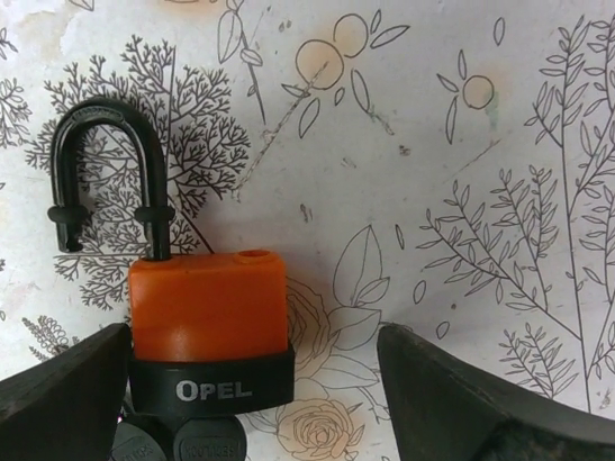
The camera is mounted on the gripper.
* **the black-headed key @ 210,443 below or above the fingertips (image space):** below
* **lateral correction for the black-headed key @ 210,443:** left
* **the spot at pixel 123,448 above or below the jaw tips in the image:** below
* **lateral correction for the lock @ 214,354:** left
